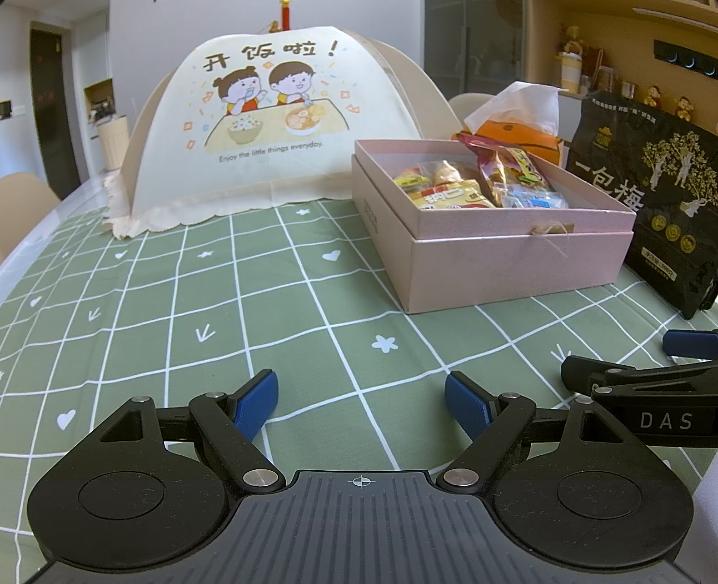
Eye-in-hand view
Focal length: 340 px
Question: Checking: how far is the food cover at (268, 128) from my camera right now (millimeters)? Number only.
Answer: 345

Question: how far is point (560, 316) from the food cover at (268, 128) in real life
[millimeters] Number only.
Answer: 345

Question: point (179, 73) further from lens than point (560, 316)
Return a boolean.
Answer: True

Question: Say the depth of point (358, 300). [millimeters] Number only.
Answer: 216

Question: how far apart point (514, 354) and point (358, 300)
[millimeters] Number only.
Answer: 101

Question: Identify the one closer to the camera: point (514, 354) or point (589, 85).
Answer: point (514, 354)

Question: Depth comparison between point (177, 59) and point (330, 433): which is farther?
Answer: point (177, 59)

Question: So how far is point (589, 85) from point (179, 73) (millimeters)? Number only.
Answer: 1414

